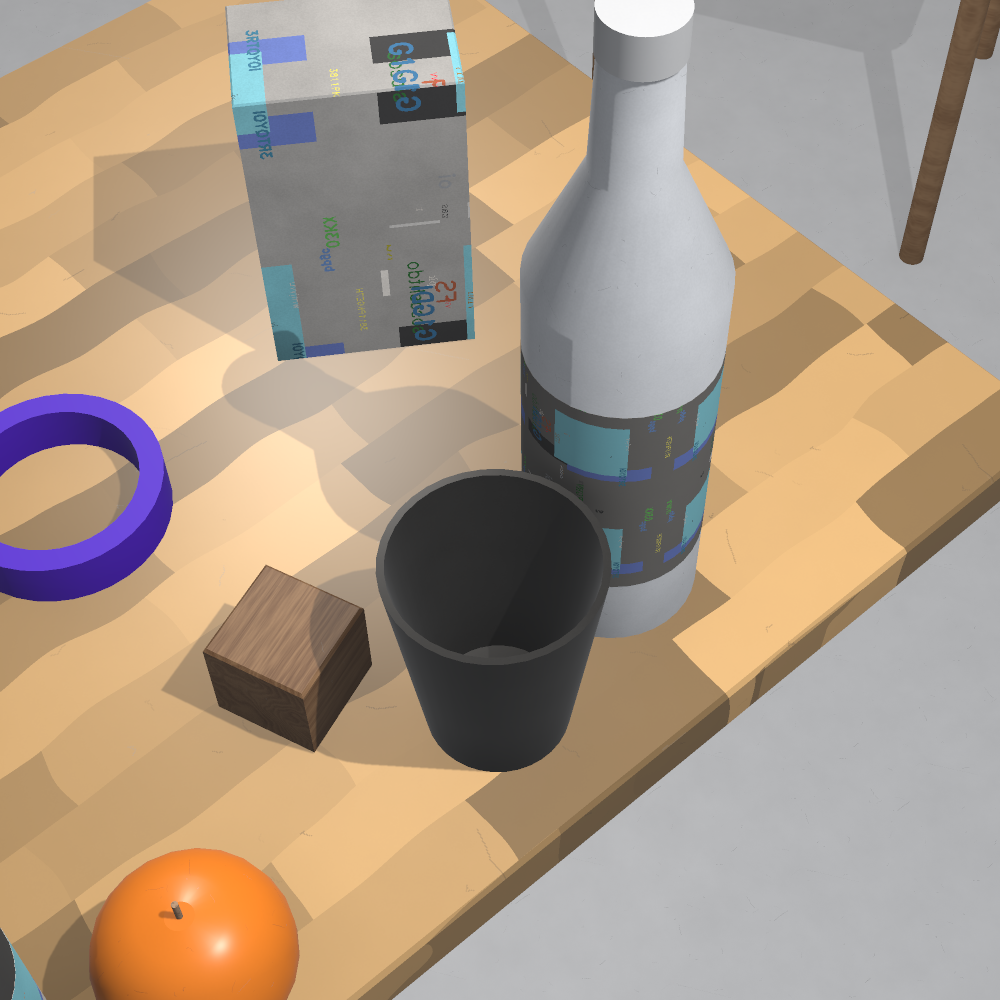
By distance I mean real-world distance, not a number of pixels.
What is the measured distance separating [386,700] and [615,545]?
0.121 meters

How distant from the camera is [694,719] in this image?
2.364 ft

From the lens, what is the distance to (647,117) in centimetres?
53.9

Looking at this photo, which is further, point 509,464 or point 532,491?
point 509,464

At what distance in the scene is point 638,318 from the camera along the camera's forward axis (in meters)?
0.587

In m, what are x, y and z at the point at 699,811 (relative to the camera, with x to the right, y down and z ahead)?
(0.184, 0.287, 1.603)

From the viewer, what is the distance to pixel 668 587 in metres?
0.726

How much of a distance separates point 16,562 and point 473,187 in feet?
1.034

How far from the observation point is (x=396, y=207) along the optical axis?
2.513 ft

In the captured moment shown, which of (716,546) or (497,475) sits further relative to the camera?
(716,546)

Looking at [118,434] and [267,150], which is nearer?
[267,150]

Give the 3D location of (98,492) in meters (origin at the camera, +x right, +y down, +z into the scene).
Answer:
(-0.183, -0.003, 0.793)

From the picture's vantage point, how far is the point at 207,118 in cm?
94.0

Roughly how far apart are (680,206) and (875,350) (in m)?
0.290

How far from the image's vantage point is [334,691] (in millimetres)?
706

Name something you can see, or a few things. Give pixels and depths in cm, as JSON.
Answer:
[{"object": "bottle", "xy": [630, 320], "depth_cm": 58.7}, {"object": "cube", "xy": [289, 657], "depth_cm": 68.6}]

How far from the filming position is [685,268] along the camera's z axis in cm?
58.3

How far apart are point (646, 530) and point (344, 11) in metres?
0.259
